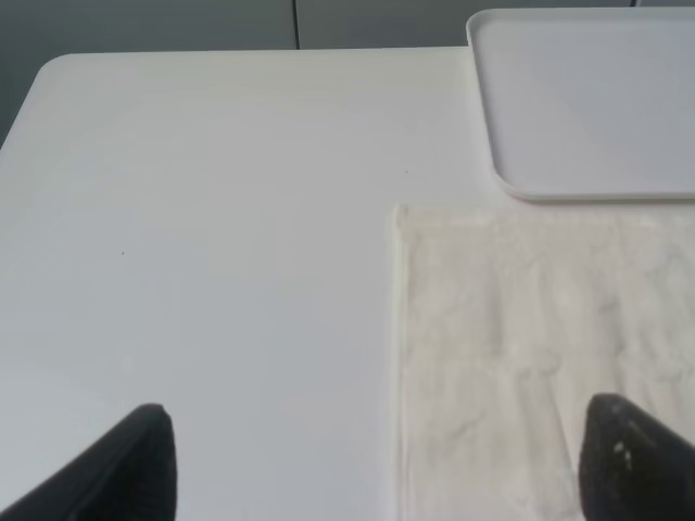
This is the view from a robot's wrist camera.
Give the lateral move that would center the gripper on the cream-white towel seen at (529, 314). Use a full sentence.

The lateral move that lines the hand up with the cream-white towel seen at (529, 314) is 11.5 centimeters right.

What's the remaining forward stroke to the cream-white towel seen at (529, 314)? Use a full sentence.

Counting only the direction the gripper points, the cream-white towel seen at (529, 314) is ahead of the jaw tips by 28.9 centimeters.

